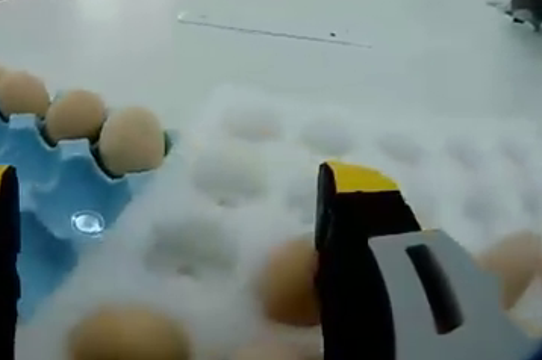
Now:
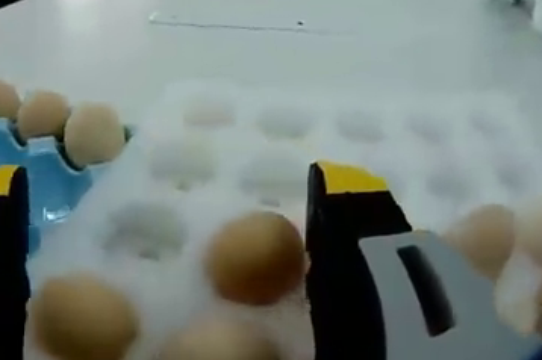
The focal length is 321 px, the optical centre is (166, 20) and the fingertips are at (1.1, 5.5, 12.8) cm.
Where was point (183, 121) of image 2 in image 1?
[228, 132]
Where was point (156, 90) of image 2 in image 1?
[189, 92]
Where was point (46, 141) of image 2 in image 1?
[79, 144]
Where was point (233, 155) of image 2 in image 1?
[279, 170]
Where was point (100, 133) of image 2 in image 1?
[140, 139]
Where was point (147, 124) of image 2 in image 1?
[190, 133]
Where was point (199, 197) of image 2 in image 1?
[246, 215]
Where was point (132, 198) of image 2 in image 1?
[177, 214]
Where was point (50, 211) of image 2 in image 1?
[81, 221]
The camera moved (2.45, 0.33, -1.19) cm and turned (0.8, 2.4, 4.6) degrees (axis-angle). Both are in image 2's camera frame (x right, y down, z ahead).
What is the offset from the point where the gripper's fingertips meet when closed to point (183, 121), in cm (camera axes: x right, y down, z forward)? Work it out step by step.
In image 1: (228, 132)
Lens distortion: small
Without the rotation = (228, 132) rotated by (-0.8, -2.4, -4.6) degrees = (223, 131)
Shift in x = 223 - 183 = 40 px
Pixels from centre = 223 - 166 = 57 px
Depth = (focal length * move right - pixels from centre * move ahead) / shift = (321 * 2.45 - 57 * (-1.19)) / 40 = (786.45 - (-67.83)) / 40 = 854.28 / 40 = 21.4 cm
Right of the camera ≈ 1.2 cm
Down from the camera ≈ 7.1 cm
From the fingertips = (right, down, depth) - fingertips = (1.2, 7.1, 21.4) - (1.1, 5.5, 12.8) = (0.1, 1.6, 8.6) cm
Between the fingers? no
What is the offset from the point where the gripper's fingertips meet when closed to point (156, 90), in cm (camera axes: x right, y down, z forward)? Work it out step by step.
In image 1: (189, 92)
Lens distortion: small
Without the rotation = (189, 92) rotated by (-0.8, -2.4, -4.6) degrees = (181, 95)
Shift in x = 181 - 156 = 25 px
Pixels from centre = 181 - 166 = 15 px
Depth = (focal length * move right - pixels from centre * move ahead) / shift = (321 * 2.45 - 15 * (-1.19)) / 25 = (786.45 - (-17.85)) / 25 = 804.3 / 25 = 32.2 cm
Right of the camera ≈ -1.0 cm
Down from the camera ≈ 7.2 cm
From the fingertips = (right, down, depth) - fingertips = (-1.0, 7.2, 32.2) - (1.1, 5.5, 12.8) = (-2.1, 1.7, 19.4) cm
Between the fingers? no
